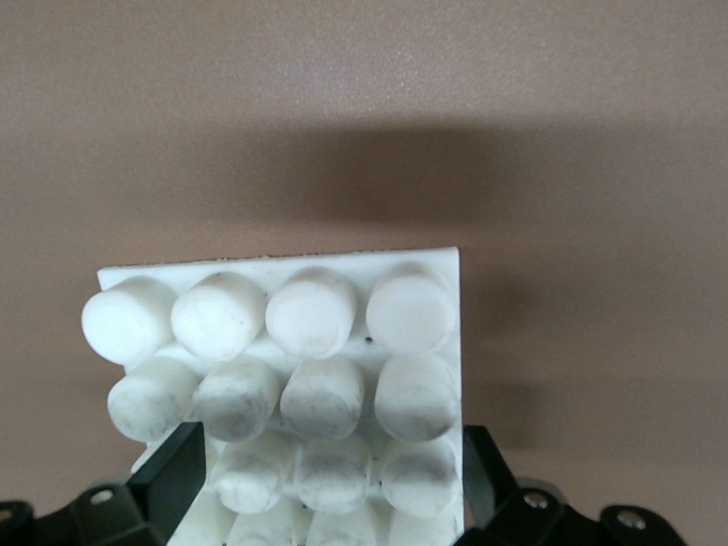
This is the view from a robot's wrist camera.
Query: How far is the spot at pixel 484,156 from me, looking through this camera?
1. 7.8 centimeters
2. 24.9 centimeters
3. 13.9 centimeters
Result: 3.
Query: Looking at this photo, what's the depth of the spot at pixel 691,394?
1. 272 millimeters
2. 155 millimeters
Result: 2.
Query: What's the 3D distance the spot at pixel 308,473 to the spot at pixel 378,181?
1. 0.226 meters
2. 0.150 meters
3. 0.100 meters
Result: 3.
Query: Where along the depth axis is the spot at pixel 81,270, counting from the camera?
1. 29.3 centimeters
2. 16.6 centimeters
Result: 2.
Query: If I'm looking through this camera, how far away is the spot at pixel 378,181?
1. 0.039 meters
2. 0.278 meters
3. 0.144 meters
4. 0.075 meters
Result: 3.
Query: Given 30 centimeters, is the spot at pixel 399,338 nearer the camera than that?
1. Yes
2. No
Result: 1.
